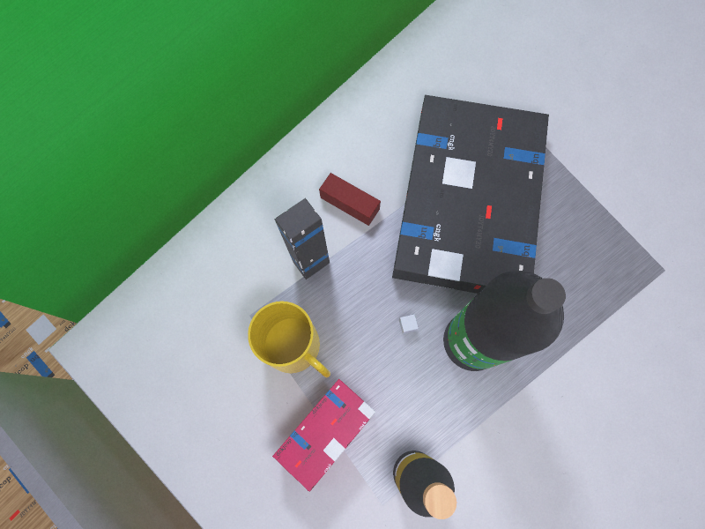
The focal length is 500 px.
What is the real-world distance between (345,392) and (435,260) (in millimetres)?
229

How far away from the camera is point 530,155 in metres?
0.780

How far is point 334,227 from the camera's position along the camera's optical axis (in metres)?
0.804

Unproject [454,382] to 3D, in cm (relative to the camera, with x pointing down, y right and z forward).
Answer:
(17.1, 14.8, 73.3)

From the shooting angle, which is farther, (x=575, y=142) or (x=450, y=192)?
(x=575, y=142)

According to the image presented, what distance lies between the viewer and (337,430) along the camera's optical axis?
0.646 m

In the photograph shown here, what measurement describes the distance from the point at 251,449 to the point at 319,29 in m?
0.747

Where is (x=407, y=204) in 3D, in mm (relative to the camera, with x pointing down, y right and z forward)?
(-90, 83, 759)

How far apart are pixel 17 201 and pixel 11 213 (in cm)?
2.2

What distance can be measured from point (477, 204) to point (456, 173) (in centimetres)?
5.8

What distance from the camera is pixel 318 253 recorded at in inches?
27.95

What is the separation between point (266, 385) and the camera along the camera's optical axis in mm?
736

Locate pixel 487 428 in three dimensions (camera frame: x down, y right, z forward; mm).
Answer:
(233, 192, 715)

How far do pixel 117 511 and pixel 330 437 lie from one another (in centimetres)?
30.5

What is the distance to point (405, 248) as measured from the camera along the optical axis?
740mm

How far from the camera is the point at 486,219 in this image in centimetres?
75.1

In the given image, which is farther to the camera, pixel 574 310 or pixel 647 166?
pixel 647 166

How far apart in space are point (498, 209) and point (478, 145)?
111 millimetres

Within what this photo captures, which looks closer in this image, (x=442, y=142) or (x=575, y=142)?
(x=442, y=142)

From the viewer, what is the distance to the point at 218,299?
773mm

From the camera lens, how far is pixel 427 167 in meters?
0.776
